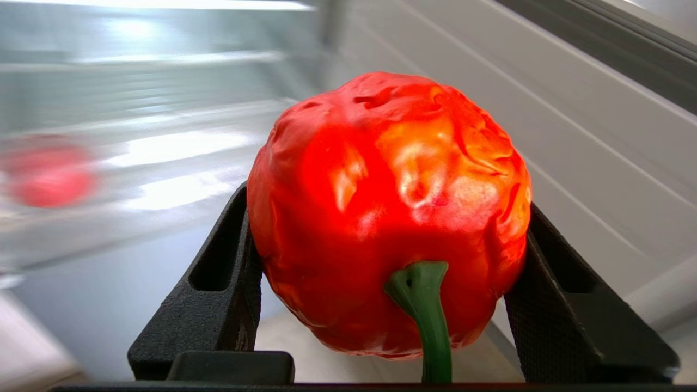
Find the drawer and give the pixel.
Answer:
(163, 158)

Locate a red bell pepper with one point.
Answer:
(390, 179)

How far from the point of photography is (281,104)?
0.556 m

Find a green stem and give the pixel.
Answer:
(428, 316)
